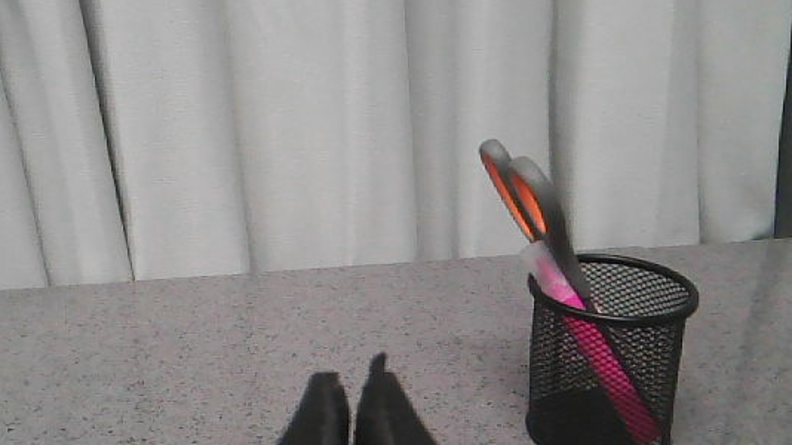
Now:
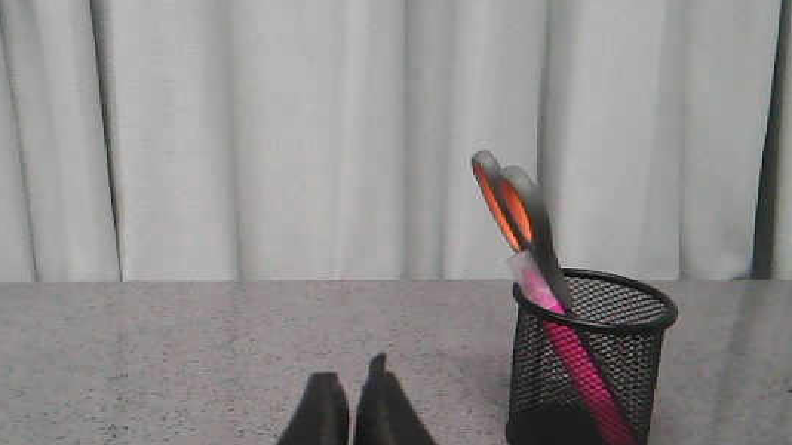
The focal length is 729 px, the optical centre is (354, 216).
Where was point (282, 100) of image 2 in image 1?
[282, 87]
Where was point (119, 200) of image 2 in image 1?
[125, 200]
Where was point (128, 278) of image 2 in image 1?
[140, 277]
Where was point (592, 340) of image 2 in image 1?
[612, 333]
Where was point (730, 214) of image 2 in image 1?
[750, 173]
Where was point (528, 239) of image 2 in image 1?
[542, 230]
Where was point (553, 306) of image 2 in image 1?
[570, 297]
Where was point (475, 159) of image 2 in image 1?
[483, 149]
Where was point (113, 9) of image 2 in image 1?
[103, 7]
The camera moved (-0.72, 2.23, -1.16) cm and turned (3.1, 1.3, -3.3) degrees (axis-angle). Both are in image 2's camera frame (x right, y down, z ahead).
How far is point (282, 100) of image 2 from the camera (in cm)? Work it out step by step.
Match in image 1: (282, 87)
Lens distortion: small
Without the rotation = (282, 87) rotated by (-3.1, -1.3, 3.3) degrees = (272, 123)
Parallax in y = 123 − 100 = 23 px
Pixels from centre = 123 − 216 = -93 px
Depth = (focal length × move down − pixels from centre × move ahead) ÷ parallax = (729 × 2.23 − (-93) × (-1.16)) ÷ 23 = (1625.67 − 107.88) ÷ 23 = 1517.79 ÷ 23 = 66.0 cm
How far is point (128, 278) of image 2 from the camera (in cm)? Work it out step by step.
Match in image 1: (140, 277)
Lens distortion: small
Without the rotation = (140, 277) rotated by (-3.1, -1.3, 3.3) degrees = (116, 304)
Parallax in y = 304 − 278 = 26 px
Pixels from centre = 304 − 216 = 88 px
Depth = (focal length × move down − pixels from centre × move ahead) ÷ parallax = (729 × 2.23 − 88 × (-1.16)) ÷ 26 = (1625.67 − (-102.08)) ÷ 26 = 1727.75 ÷ 26 = 66.5 cm
